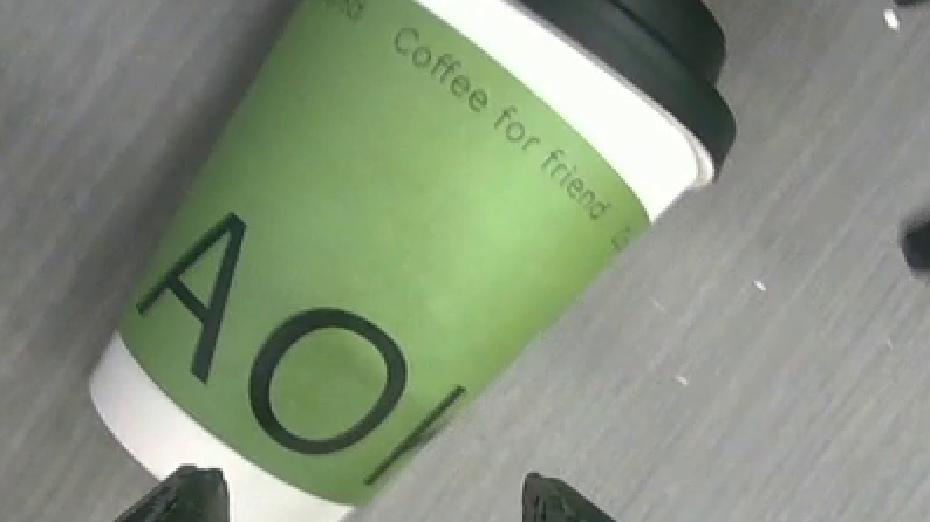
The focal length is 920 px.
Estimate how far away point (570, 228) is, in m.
0.159
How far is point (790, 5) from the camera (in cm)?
24.3
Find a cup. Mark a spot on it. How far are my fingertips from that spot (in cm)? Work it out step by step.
Where the fingertips would meet: at (372, 492), depth ≈ 14.9 cm
Cup: at (404, 211), depth ≈ 15.4 cm
Forward = object depth - fingertip depth = 15.4 - 14.9 = 0.5 cm
Right of the fingertips ≈ 0.5 cm
Down from the fingertips ≈ -4.6 cm
Total distance = √(forward² + right² + down²) = √(0.5² + 0.5² + (-4.6)²) = 4.7 cm
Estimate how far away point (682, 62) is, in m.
0.152
